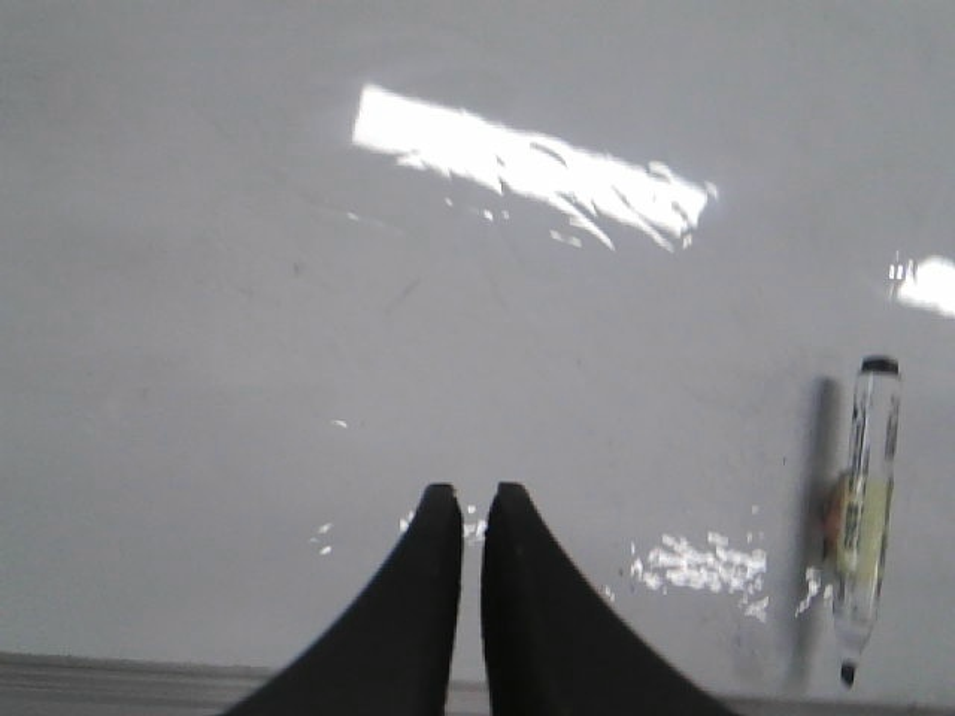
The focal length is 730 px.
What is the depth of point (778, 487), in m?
0.306
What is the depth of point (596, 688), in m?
0.064
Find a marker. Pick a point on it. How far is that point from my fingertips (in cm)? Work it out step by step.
Where the fingertips would meet: at (476, 537), depth ≈ 11.6 cm
Marker: at (863, 488), depth ≈ 31.0 cm
Forward = object depth - fingertip depth = 31.0 - 11.6 = 19.4 cm
Right of the fingertips ≈ 16.1 cm
Down from the fingertips ≈ 3.4 cm
Distance = √(forward² + right² + down²) = √(19.4² + 16.1² + 3.4²) = 25.4 cm
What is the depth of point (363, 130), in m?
0.256
